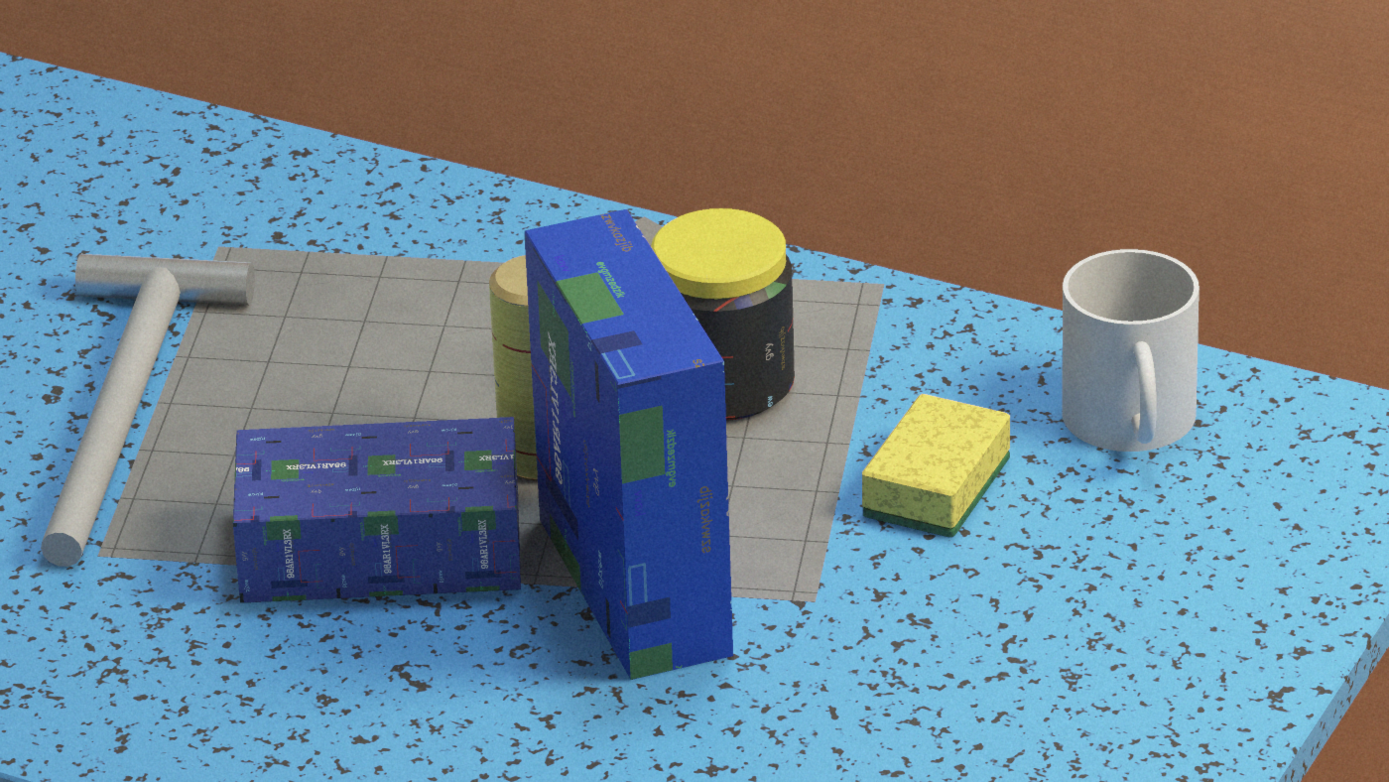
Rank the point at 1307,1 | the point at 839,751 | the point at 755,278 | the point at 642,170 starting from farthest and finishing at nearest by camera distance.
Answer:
1. the point at 642,170
2. the point at 1307,1
3. the point at 755,278
4. the point at 839,751

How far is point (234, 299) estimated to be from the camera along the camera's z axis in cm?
370.0

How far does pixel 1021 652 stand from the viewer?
3.387 meters

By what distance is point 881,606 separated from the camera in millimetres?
3427

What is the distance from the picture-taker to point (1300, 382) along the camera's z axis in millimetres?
3606

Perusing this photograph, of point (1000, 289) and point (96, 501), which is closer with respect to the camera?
point (96, 501)

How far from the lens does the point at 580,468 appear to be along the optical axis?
338.2cm

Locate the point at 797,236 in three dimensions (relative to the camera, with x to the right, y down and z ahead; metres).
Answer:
(0.072, -0.108, 4.116)

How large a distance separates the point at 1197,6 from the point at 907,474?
1.725 ft

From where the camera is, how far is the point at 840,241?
410.1 centimetres

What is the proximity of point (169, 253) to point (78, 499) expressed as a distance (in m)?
0.309

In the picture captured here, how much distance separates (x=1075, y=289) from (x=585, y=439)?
367mm

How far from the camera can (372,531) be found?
3422 millimetres

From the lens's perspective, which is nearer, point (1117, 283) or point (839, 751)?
point (839, 751)

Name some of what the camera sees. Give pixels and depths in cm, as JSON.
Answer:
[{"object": "sponge", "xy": [936, 465], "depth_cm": 348.6}, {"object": "mug", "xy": [1129, 349], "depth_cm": 350.8}]

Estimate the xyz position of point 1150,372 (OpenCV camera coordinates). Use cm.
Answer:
(27.1, -1.1, 348.6)

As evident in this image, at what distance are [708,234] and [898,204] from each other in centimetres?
50.8

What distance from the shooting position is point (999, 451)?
138.79 inches
